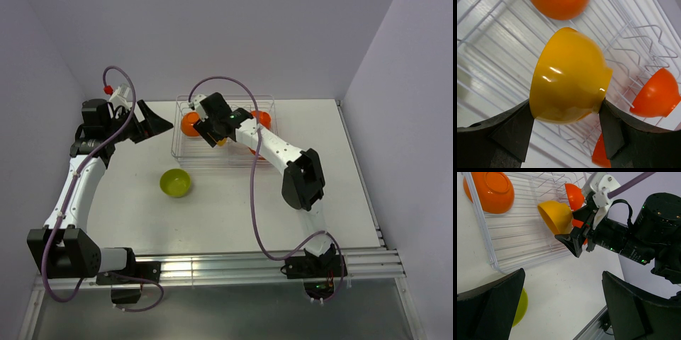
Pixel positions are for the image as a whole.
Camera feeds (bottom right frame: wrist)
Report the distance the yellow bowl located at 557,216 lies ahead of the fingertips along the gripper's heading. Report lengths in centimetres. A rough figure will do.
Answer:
18cm.
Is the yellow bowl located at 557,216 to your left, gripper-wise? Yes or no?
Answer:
Yes.
